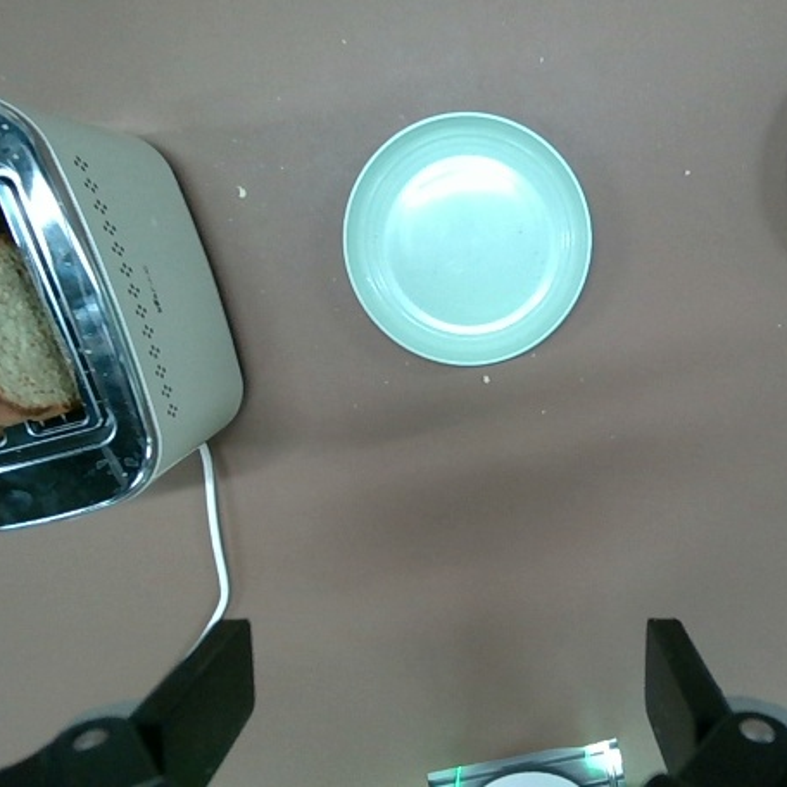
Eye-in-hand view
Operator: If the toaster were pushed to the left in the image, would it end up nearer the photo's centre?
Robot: no
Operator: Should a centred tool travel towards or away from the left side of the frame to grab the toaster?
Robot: towards
